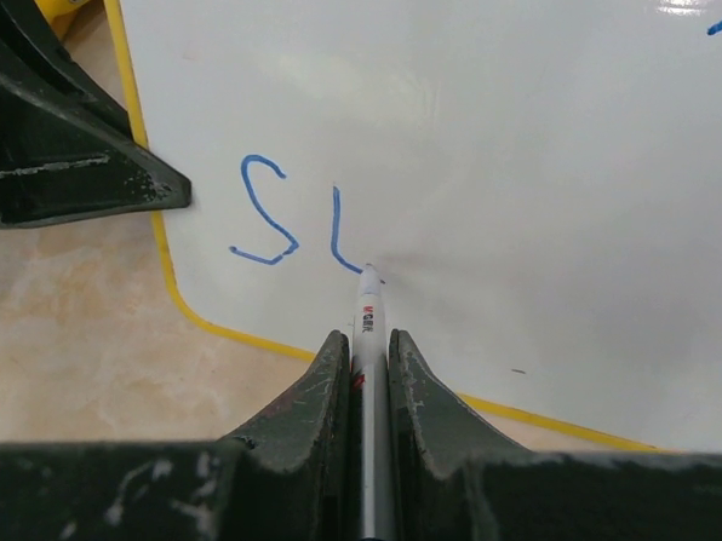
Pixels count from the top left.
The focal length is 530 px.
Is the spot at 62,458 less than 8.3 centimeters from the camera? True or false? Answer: true
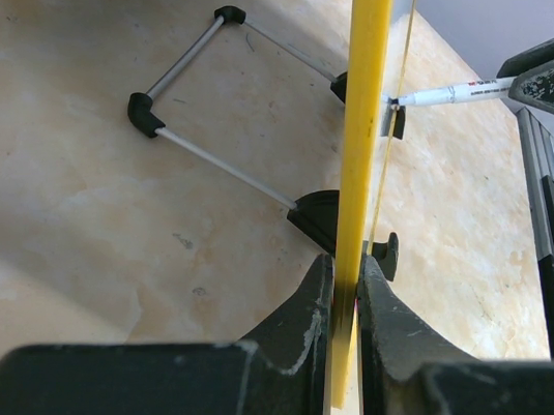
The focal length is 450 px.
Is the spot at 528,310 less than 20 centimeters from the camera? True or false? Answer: false
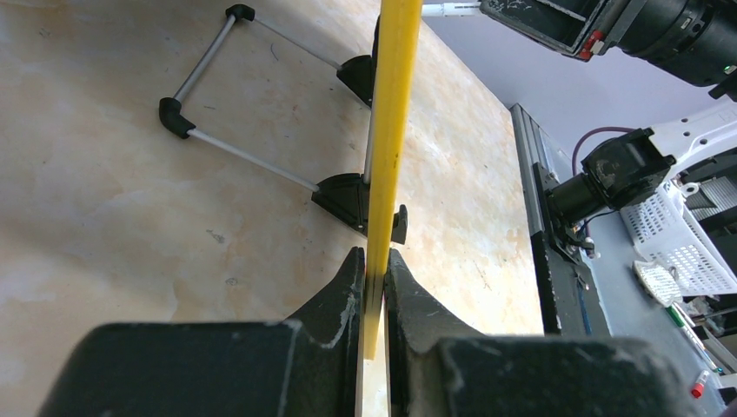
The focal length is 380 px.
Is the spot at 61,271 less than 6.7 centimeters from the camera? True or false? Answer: false
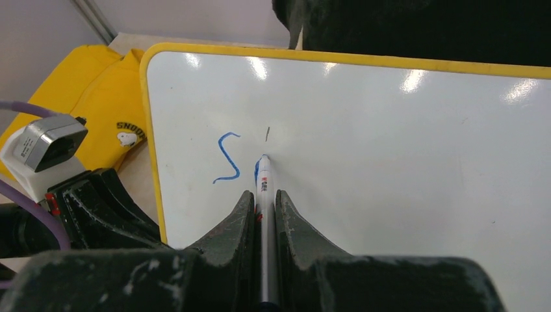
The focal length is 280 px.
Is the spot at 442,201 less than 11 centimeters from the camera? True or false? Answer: false
